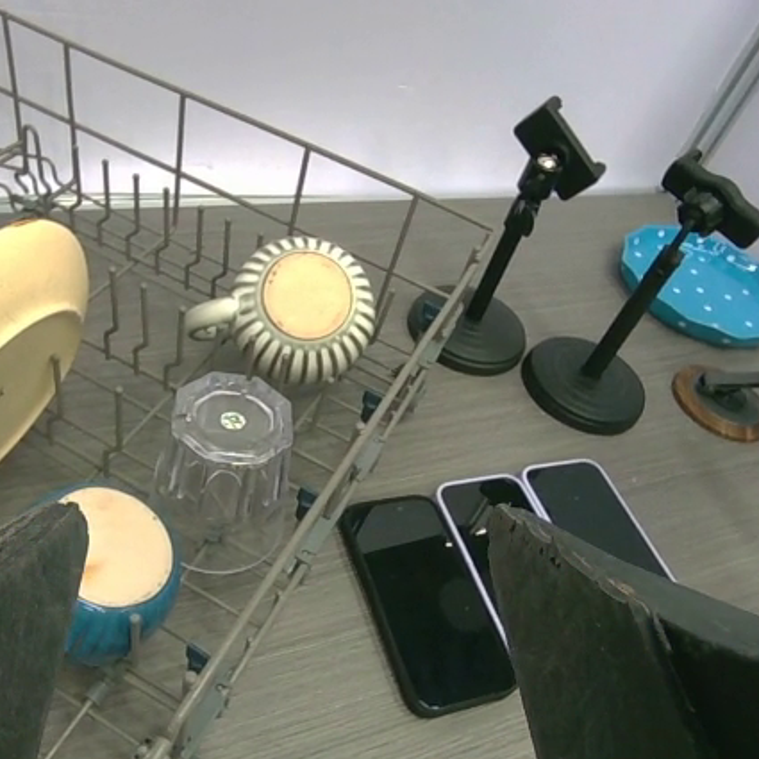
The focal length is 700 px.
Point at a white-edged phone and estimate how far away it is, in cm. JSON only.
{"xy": [575, 495], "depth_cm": 53.4}
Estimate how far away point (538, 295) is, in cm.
71.8
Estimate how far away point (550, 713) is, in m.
0.11
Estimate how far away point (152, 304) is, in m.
0.59
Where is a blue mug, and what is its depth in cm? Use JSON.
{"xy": [131, 575], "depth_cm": 31.5}
